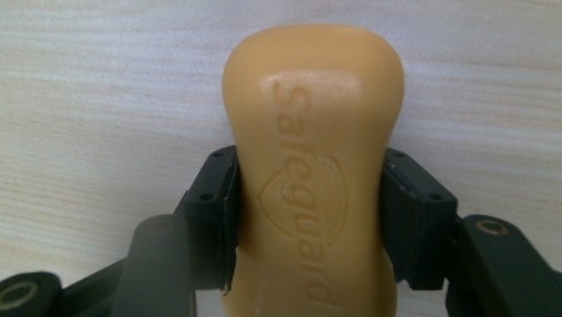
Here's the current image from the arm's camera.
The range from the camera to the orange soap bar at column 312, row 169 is 71 millimeters.
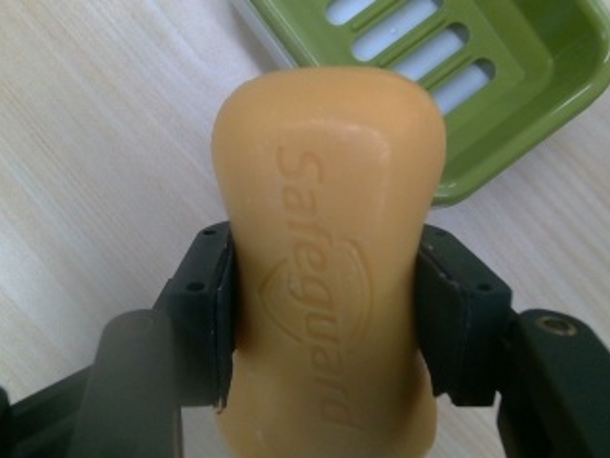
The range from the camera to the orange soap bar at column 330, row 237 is 68 millimeters.
